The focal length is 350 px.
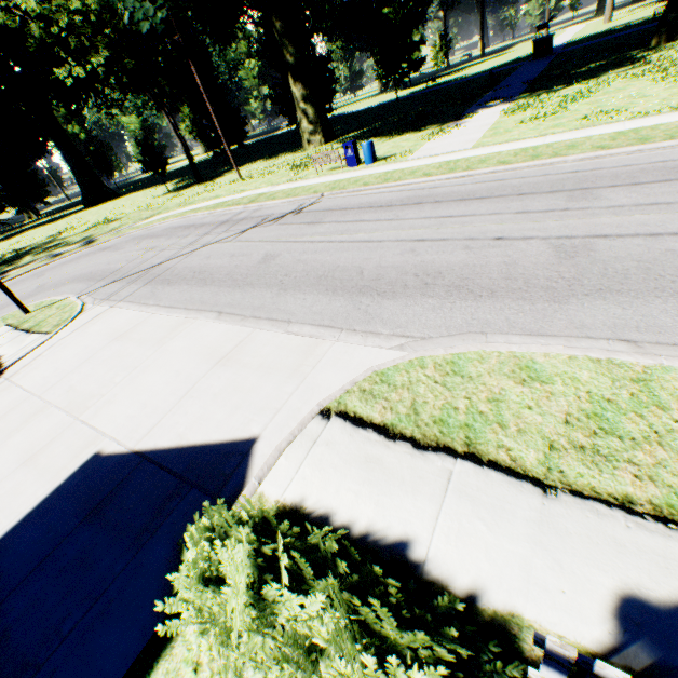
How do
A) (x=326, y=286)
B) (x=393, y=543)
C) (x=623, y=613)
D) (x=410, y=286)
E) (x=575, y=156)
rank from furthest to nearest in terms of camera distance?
(x=575, y=156) > (x=326, y=286) > (x=410, y=286) > (x=393, y=543) > (x=623, y=613)

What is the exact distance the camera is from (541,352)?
4.66 meters

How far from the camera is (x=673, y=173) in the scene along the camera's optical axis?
25.8 feet

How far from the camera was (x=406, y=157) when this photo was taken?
1699 cm

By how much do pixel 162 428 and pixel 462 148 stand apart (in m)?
16.0

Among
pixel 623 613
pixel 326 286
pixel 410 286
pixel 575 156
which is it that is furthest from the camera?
pixel 575 156

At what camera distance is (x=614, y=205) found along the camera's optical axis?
743cm

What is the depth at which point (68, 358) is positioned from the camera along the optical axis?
9.04 m

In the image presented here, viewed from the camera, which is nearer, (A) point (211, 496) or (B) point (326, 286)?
(A) point (211, 496)

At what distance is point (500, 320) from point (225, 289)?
24.1 feet

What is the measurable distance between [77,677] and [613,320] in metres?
7.43

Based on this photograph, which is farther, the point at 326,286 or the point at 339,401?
the point at 326,286

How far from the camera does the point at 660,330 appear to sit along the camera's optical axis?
4535 mm

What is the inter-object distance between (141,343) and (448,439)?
7569 millimetres

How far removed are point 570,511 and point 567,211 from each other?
722 cm

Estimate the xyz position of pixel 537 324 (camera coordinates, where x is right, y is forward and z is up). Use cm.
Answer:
(303, 527, 23)

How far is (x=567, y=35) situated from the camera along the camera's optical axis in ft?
176

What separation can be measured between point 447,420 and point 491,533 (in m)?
1.33

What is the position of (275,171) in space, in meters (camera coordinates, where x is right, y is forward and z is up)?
(-4.69, 25.65, 12.51)

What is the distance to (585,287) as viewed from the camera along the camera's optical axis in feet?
18.4

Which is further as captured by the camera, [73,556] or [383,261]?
[383,261]

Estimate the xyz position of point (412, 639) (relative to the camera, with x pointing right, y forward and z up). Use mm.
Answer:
(496, 2327, -2013)

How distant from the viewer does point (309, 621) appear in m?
2.62
